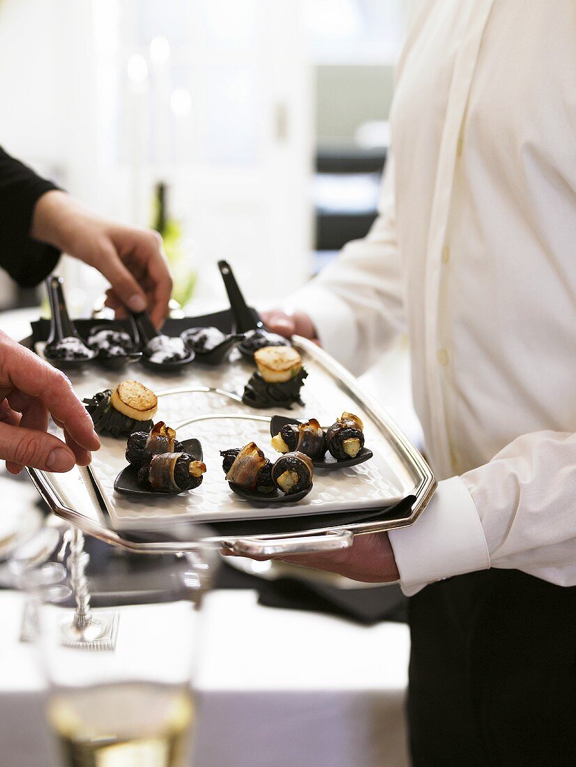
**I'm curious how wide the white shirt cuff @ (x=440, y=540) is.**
Roughly 8.1 centimetres

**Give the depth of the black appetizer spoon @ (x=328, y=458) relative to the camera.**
Roughly 113.1 centimetres

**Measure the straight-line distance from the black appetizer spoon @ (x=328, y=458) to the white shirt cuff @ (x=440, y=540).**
Roughly 14.0 centimetres

